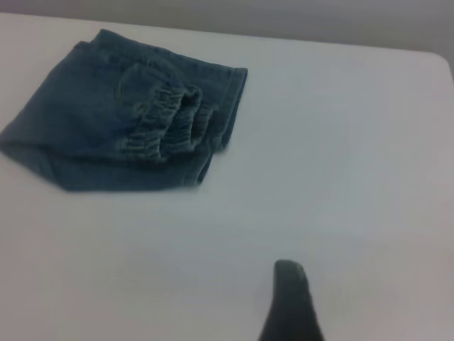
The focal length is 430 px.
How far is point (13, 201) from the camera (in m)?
0.533
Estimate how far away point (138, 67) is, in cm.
63.0
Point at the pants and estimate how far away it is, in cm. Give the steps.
Position in the image: (93, 106)
Edge pixels: (32, 95), (224, 148)
Span in pixels = sqrt((224 - 32)^2 + (148 - 95)^2) = 199 px
Physical span: about 27.1 cm
Depth = focal length * physical span / span in pixels = 430 * 27.1 / 199 = 58.6 cm
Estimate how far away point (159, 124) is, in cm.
54.1
